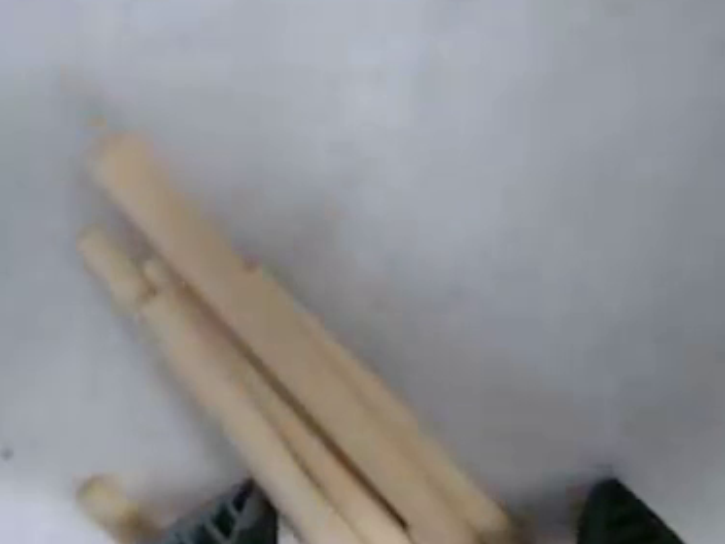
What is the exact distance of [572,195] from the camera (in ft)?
0.353

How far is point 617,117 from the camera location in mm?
103

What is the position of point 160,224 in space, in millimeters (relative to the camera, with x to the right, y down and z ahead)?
(-25, -6, 108)

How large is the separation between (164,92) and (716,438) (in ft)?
0.283

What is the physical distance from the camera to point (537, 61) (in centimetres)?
10.1

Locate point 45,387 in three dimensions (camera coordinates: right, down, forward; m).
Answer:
(-0.044, 0.016, 0.121)

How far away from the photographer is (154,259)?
112mm

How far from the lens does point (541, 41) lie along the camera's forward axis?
0.326ft

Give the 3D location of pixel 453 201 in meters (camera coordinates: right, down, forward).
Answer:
(0.011, -0.008, 0.108)

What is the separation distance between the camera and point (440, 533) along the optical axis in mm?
127

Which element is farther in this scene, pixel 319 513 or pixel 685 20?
pixel 319 513

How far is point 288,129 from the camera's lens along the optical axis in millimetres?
104

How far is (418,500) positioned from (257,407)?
0.089 ft

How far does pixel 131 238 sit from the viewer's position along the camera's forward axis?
111 mm

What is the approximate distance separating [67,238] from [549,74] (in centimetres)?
6.1

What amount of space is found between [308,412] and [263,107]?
4.3 centimetres

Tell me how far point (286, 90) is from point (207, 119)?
0.010m

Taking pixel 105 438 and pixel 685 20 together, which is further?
pixel 105 438

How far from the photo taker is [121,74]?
101 mm

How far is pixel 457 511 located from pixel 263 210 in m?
0.053
